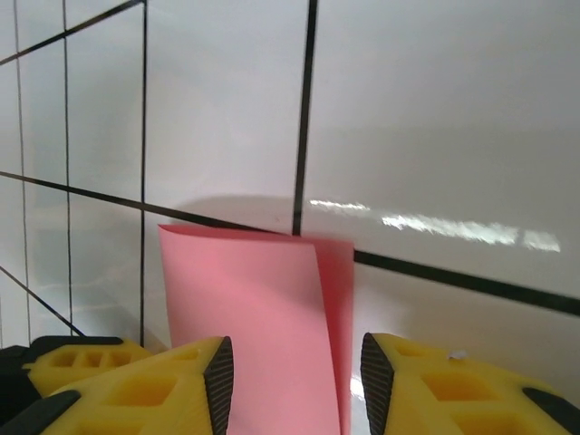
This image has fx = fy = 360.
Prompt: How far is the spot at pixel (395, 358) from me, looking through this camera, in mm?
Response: 74 mm

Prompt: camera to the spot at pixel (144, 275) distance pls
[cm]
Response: 18.6 cm

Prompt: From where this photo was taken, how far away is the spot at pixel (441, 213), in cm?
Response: 9.1 cm

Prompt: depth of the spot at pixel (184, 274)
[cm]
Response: 15.1 cm

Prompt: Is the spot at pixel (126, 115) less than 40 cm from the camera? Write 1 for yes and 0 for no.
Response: 1

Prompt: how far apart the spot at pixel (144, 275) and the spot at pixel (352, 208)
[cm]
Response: 12.8 cm

